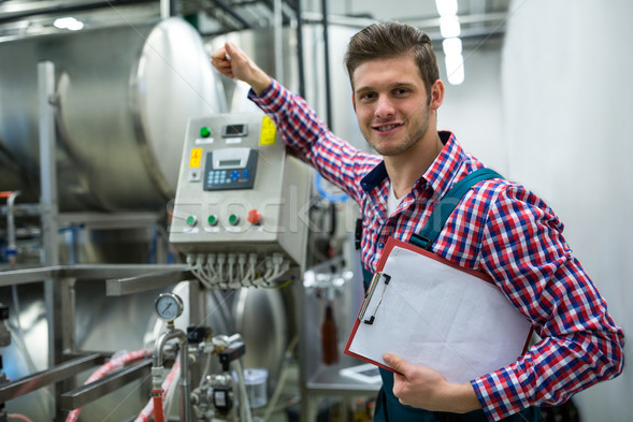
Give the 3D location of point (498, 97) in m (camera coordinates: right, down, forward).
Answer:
(1.26, -0.79, 3.47)

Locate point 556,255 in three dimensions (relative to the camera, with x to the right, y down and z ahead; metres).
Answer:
(0.43, 0.08, 0.89)

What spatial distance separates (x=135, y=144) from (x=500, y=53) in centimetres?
357

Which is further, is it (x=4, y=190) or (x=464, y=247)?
(x=4, y=190)

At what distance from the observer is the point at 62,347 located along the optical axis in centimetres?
177

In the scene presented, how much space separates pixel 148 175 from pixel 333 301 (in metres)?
1.15

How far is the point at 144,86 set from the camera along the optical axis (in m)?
2.16

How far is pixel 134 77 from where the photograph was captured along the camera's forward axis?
2.16 m

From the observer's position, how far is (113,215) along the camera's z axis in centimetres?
245

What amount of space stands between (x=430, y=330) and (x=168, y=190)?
5.45ft

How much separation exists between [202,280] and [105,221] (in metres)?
1.17

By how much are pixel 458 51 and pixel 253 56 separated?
5.24 ft

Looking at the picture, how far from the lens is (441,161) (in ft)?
3.48

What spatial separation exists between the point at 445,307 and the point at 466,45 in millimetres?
4093

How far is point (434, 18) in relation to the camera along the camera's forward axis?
5338mm

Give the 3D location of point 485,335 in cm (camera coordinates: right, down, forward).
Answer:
(32, 24, 97)

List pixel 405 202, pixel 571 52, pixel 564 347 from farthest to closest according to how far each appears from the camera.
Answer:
pixel 571 52 > pixel 405 202 > pixel 564 347

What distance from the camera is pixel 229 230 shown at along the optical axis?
4.74 ft

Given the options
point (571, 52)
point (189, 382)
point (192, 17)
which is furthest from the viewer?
point (192, 17)

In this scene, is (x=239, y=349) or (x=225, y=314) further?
(x=225, y=314)

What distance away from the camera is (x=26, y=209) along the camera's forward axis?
1.93 m

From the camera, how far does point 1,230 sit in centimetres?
251

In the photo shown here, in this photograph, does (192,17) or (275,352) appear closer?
(275,352)
